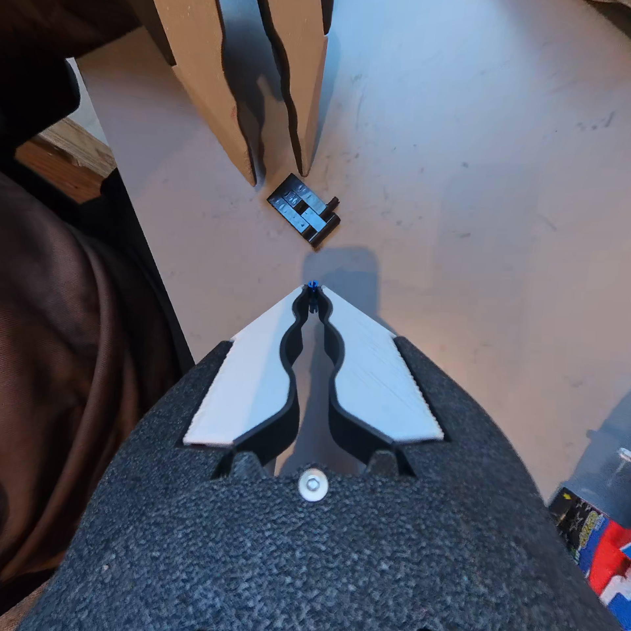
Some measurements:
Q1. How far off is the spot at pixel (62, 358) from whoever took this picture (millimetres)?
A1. Approx. 199 millimetres

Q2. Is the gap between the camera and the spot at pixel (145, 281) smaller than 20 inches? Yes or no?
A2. Yes

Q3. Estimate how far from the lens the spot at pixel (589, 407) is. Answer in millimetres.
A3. Approx. 136 millimetres

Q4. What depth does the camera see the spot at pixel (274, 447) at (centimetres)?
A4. Approx. 7.1 centimetres

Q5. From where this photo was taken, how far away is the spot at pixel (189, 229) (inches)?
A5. Approx. 7.6 inches

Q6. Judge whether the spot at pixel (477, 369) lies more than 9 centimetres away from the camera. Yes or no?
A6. Yes

